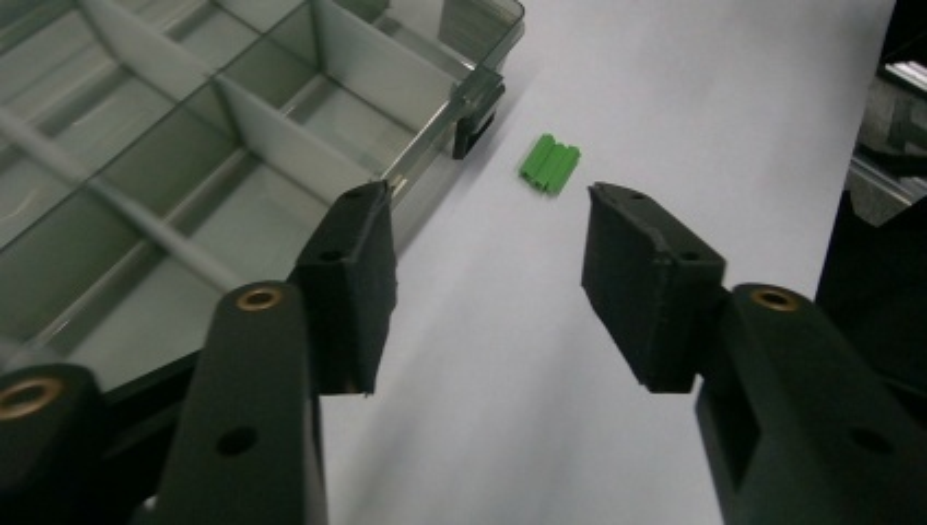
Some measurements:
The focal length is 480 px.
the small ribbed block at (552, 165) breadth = 2.0 centimetres.
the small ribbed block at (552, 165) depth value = 20.5 centimetres.
